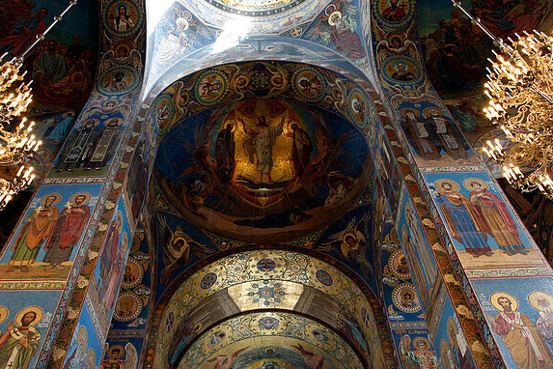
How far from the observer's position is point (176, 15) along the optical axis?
1265 centimetres

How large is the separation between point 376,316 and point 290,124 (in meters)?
5.20

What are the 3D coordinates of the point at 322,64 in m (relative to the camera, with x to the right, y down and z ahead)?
(1.05, -2.75, 12.53)

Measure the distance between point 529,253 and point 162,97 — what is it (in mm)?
7797

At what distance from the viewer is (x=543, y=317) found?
6935mm

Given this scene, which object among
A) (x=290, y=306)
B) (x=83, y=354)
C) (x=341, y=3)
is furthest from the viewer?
(x=290, y=306)

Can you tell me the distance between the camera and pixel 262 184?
1457 centimetres

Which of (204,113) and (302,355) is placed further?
(302,355)

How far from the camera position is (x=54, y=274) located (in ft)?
24.4

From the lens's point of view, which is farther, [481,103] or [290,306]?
[290,306]

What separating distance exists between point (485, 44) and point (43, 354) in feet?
36.2

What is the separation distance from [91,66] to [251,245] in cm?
587

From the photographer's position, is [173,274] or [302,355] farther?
[302,355]

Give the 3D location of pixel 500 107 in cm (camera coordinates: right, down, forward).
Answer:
(339, -116, 839)

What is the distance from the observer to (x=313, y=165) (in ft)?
47.0

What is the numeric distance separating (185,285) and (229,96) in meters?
4.90

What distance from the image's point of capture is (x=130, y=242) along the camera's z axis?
978 centimetres

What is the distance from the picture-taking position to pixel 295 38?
12880 millimetres

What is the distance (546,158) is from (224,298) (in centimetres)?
954

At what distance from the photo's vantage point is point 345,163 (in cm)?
1402

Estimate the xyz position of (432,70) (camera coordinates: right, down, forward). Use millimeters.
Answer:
(3557, -2586, 12591)

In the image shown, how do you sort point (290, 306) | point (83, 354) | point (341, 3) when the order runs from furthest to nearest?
point (290, 306), point (341, 3), point (83, 354)

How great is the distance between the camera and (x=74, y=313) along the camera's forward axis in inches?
282
